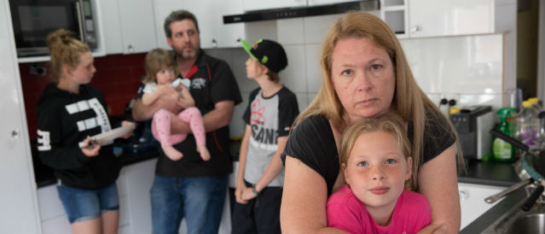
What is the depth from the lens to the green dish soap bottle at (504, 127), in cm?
284.8
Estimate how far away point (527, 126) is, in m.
2.854
